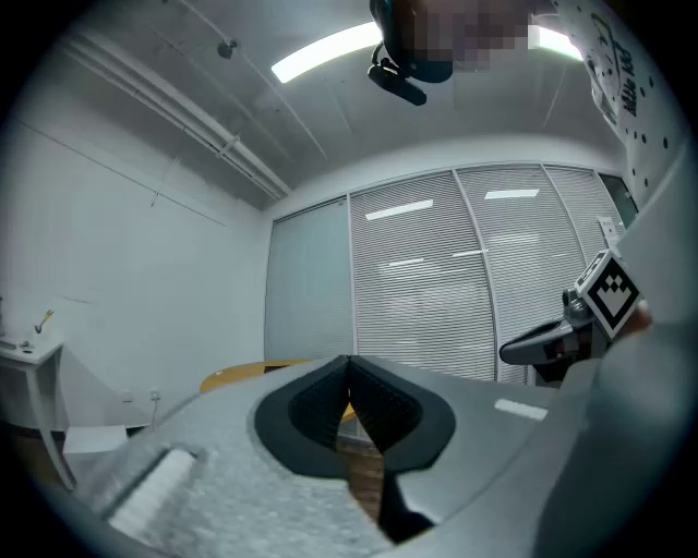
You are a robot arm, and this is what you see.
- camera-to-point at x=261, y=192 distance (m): 2.31
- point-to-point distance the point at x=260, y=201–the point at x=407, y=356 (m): 2.83
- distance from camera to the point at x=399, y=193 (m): 1.52
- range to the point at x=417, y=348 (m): 1.17
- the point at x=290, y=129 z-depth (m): 1.87
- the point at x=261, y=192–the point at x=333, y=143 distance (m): 1.38
